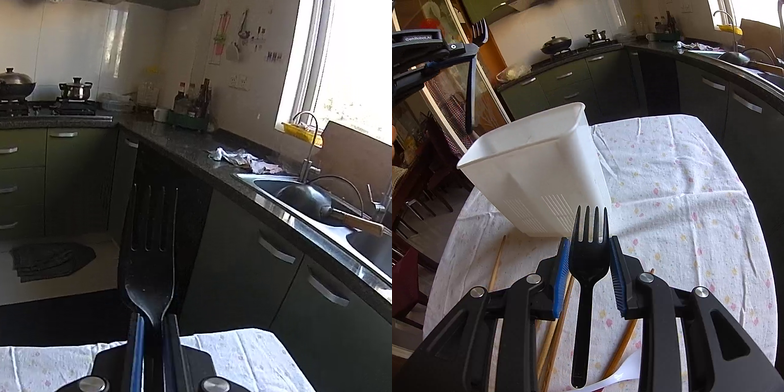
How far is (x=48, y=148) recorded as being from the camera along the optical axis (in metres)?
1.529

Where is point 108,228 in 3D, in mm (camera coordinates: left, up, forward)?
(557, -202, 1938)

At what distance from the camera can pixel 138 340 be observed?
94 mm

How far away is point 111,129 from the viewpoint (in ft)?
5.533

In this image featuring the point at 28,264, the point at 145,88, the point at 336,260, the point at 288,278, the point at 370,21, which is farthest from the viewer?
the point at 145,88

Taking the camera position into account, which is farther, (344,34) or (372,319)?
(344,34)

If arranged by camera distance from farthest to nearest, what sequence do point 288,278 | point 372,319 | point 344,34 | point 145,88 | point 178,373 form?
point 145,88 > point 344,34 > point 288,278 > point 372,319 > point 178,373

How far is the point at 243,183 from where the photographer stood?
1014 mm

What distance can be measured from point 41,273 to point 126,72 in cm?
151.3

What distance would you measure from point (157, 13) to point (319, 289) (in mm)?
2193

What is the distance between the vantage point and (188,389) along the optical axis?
0.073 meters

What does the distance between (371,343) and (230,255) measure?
0.518 metres

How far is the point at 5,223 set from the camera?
1.537 metres

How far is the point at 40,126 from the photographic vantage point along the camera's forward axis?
1.455m

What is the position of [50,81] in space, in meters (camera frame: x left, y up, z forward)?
(0.937, 0.813, 1.865)

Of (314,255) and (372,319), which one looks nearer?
(372,319)

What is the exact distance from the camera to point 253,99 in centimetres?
163.7

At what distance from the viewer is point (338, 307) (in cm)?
64.2

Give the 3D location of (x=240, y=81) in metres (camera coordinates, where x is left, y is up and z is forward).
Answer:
(-0.263, 0.652, 1.698)

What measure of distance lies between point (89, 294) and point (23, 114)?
1052 millimetres

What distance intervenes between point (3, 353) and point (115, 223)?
1525mm

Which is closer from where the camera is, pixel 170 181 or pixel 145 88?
pixel 170 181

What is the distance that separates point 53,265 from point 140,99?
1.307m
